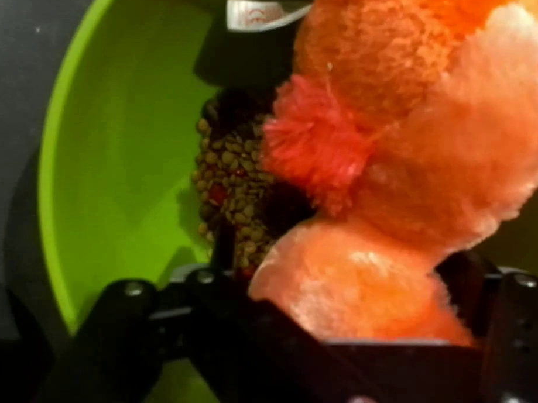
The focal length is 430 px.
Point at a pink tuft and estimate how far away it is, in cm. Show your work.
Pixel: (318, 150)
Endpoints: (297, 186), (335, 98)
Apparent span = √((335 − 297)² + (186 − 98)²) = 96 px
True span ≈ 2.7 cm
Depth = focal length × true span / apparent span = 430 × 2.7 / 96 = 12.1 cm
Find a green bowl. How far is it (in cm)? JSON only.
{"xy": [154, 54], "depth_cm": 14.8}
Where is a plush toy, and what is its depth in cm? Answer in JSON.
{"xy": [414, 132], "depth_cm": 11.2}
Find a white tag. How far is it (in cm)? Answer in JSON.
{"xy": [253, 16], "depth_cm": 17.1}
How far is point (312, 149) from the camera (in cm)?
12.3
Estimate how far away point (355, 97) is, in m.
0.117
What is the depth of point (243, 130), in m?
0.195
